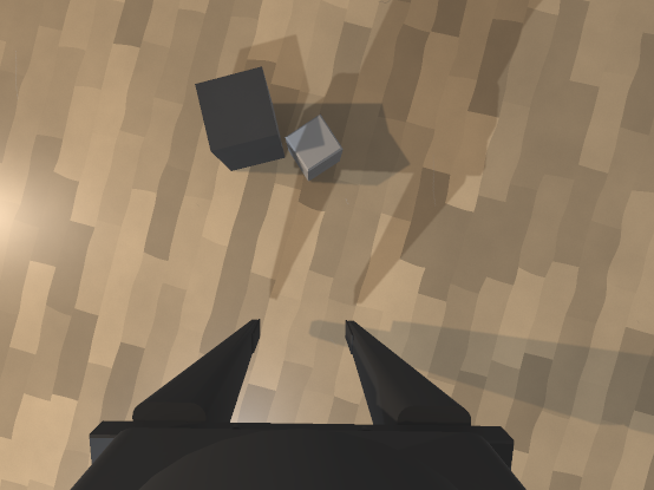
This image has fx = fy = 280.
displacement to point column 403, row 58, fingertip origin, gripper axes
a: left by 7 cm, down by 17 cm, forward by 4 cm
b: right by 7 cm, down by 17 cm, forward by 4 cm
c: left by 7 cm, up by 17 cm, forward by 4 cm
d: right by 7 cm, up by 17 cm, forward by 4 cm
d
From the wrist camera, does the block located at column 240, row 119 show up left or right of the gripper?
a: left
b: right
a
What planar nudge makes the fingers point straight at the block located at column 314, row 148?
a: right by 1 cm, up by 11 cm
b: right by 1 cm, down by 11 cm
a
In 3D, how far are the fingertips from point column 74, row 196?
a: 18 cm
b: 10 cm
a
